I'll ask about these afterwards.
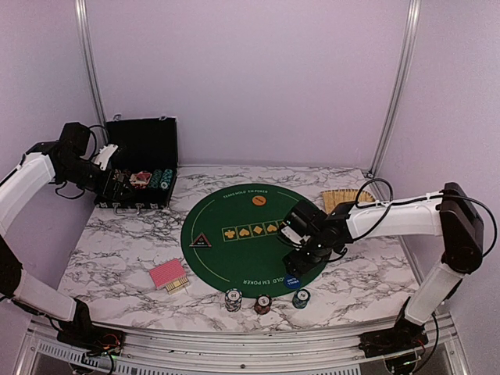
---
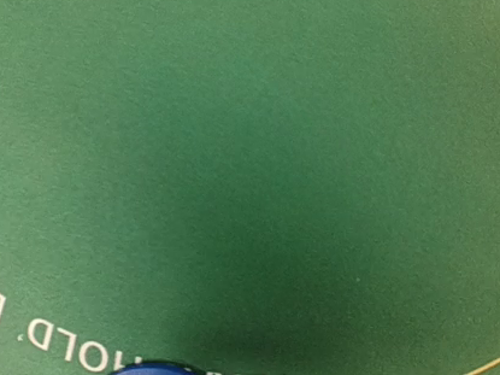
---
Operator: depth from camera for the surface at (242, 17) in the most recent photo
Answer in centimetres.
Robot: approximately 10.7 centimeters
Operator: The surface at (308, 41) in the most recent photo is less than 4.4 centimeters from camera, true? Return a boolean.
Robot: false
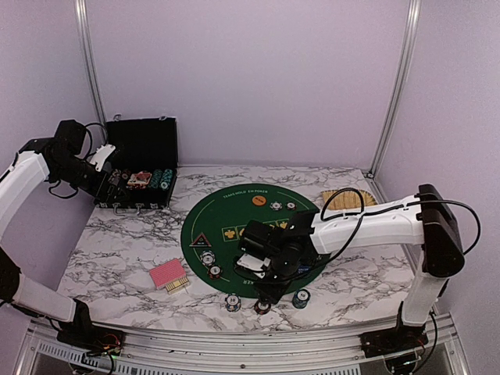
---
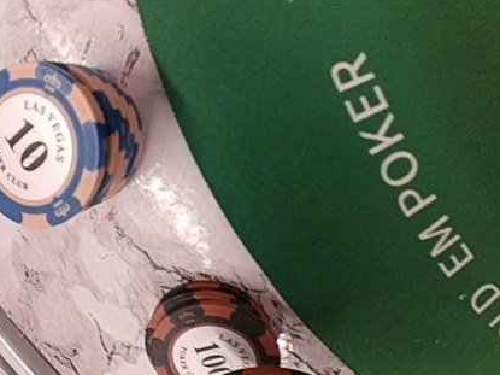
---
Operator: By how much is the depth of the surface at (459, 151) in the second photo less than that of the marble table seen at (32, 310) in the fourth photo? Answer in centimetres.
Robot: 2.3 centimeters
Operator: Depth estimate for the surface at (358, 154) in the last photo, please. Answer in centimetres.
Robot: approximately 10.9 centimeters
